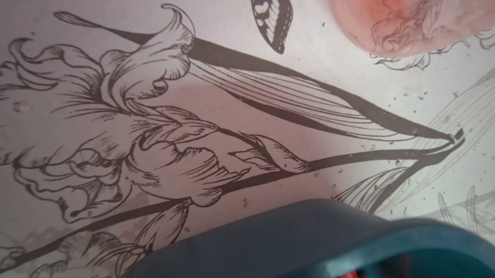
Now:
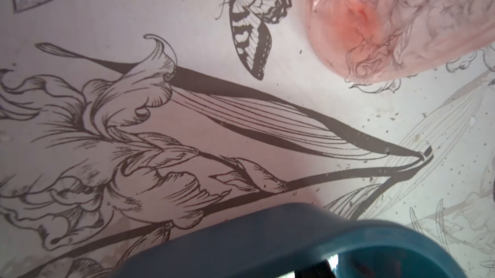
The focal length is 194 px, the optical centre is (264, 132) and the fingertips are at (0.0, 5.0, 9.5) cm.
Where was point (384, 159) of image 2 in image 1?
[411, 140]
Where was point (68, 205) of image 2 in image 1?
[87, 177]
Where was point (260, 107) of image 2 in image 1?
[281, 82]
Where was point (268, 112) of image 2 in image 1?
[288, 87]
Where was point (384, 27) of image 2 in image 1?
out of view
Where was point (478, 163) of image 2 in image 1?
out of view
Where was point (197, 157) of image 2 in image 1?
[215, 132]
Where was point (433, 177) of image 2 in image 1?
[464, 162]
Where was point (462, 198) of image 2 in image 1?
out of view
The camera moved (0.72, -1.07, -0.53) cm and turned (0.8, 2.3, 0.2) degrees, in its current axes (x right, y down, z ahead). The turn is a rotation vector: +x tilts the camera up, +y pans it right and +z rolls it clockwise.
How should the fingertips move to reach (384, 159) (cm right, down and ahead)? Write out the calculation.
Same point in image 1: (411, 140)
Lens distortion: small, but non-square pixels can throw off triangulation
Depth by eye: about 13.4 cm
Right of the camera: about 8.4 cm
Down from the camera: about 1.7 cm
From the fingertips = (right, down, depth) - fingertips = (8.4, 1.7, 13.4) - (0.0, 5.0, 9.5) = (8.4, -3.3, 3.9) cm
Is that point where the fingertips would close? no
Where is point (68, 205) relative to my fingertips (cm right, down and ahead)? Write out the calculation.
Same point in image 1: (87, 177)
Lens distortion: small
Without the rotation = (87, 177) rotated by (-0.8, -2.3, -0.2) degrees = (72, 182)
Parallax in y = 182 - 205 = -23 px
Pixels from centre = 182 - 132 = 50 px
Depth = (focal length * move down - pixels from centre * move ahead) / parallax = (194 * (-1.07) - 50 * (-0.53)) / (-23) = (-207.58 - (-26.5)) / (-23) = -181.08 / (-23) = 7.9 cm
Right of the camera: about -8.0 cm
Down from the camera: about 2.8 cm
From the fingertips = (right, down, depth) - fingertips = (-8.0, 2.8, 7.9) - (0.0, 5.0, 9.5) = (-8.0, -2.2, -1.6) cm
Is that point where the fingertips would close? no
